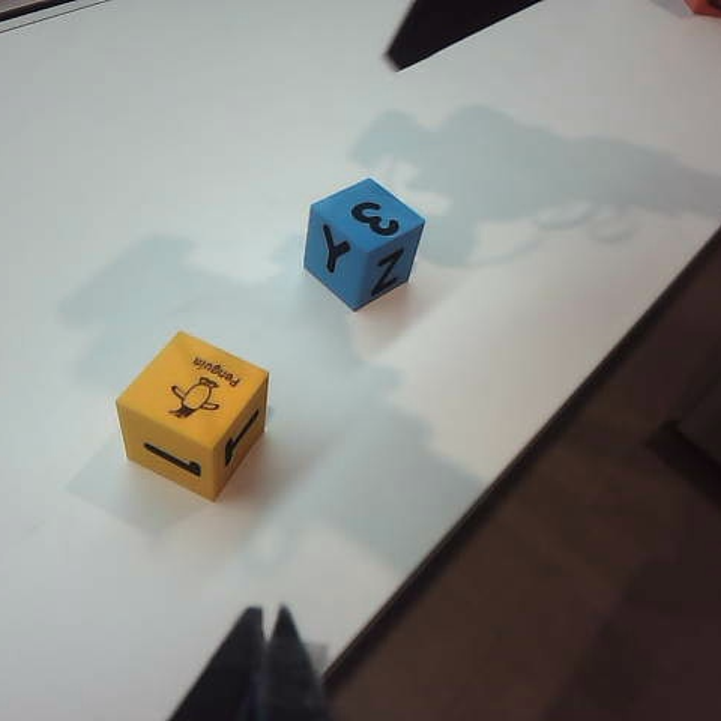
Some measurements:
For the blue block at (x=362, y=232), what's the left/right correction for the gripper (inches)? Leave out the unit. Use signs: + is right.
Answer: 0.9
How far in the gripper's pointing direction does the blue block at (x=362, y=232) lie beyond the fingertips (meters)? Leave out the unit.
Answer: 0.318
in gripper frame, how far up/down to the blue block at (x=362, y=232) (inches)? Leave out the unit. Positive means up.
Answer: -1.8
